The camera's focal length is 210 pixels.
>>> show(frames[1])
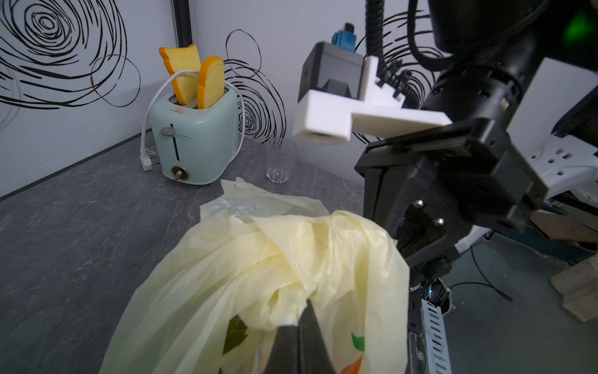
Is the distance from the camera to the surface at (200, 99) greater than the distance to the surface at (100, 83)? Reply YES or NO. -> NO.
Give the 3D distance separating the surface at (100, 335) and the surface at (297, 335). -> 14.7 in.
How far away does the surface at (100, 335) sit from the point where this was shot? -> 11.2 in.
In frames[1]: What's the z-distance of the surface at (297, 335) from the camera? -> 2.7 in.
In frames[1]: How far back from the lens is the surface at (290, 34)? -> 21.7 in.
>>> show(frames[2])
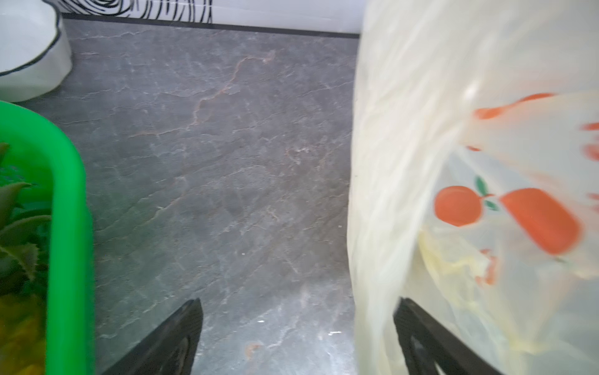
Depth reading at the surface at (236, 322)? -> 9.0 in.
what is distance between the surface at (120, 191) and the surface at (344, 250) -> 11.0 in.
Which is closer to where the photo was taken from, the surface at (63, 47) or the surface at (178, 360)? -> The surface at (178, 360).
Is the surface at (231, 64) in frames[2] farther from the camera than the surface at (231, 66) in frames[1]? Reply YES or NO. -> NO.
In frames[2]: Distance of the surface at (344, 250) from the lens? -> 11.5 in.
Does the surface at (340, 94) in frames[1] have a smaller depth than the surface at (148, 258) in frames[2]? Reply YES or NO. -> YES.
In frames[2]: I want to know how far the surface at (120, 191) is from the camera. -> 9.2 in.
